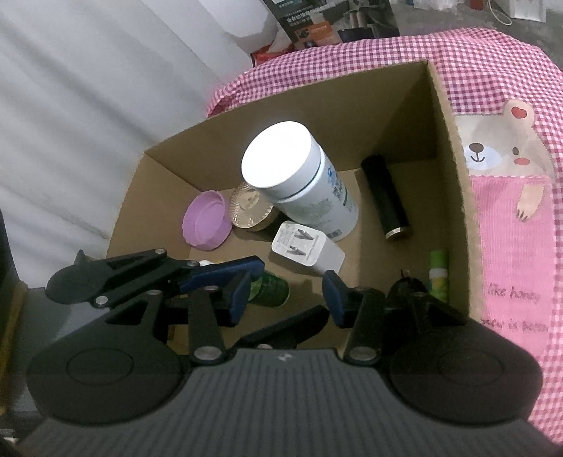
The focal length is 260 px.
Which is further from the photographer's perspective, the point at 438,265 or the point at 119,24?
the point at 119,24

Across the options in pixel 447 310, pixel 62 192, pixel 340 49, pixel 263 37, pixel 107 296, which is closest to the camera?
pixel 447 310

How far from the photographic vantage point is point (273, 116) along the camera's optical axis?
0.648ft

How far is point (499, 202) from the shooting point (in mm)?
169

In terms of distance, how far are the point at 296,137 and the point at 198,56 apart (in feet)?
4.976

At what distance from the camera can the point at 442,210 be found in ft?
0.618

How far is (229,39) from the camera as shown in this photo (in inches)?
46.17

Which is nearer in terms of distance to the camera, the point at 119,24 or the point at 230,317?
the point at 230,317

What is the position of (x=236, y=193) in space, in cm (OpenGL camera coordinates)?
(-5.0, 2.5, -25.5)

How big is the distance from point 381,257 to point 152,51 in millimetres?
1468

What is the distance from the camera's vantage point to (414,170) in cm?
21.6

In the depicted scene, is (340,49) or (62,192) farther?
(62,192)

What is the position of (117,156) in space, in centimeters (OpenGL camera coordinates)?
(-80.9, 29.7, -104.4)

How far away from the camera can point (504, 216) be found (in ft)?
0.535

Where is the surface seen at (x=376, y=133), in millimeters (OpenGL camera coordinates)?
(73, 69, -197)

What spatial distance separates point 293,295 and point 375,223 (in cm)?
9.6

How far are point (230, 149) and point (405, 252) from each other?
0.602ft

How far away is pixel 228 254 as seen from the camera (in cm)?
28.8

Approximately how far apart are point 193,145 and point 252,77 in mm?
211

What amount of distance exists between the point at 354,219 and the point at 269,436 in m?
0.193

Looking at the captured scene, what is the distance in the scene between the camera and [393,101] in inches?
6.39

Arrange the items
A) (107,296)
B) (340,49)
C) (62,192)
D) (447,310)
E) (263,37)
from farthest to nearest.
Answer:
(263,37), (62,192), (340,49), (107,296), (447,310)

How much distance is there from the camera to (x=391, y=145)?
0.206 m
